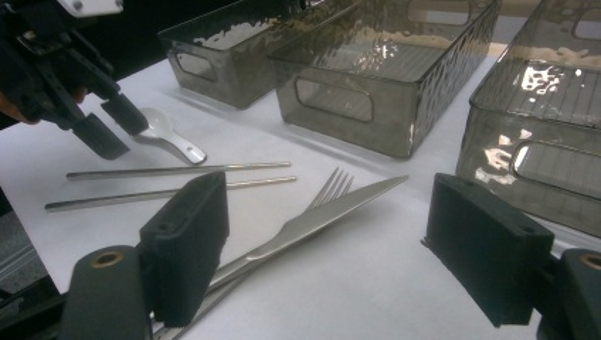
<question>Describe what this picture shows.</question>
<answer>Robot grippers are over a white surface holding cutlery, with clear grey plastic bins lined up behind it.</answer>
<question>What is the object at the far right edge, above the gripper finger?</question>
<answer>A clear grey plastic bin</answer>
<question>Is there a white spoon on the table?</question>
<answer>Yes, there is.</answer>
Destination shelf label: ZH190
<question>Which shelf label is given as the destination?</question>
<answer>ZH190</answer>
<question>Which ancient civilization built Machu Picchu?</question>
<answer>Machu Picchu was built by the Inca.</answer>
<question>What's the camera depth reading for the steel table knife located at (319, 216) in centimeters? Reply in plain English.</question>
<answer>About 22.0 cm from the camera.</answer>
